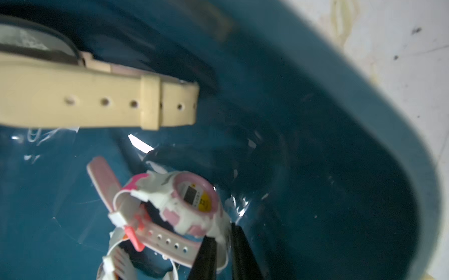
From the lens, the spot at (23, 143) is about 8 cm away.
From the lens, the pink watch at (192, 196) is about 8 cm away.
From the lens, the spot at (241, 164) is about 10 cm away.
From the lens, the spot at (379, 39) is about 9 cm away.
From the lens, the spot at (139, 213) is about 9 cm away.
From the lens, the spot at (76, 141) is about 9 cm away.
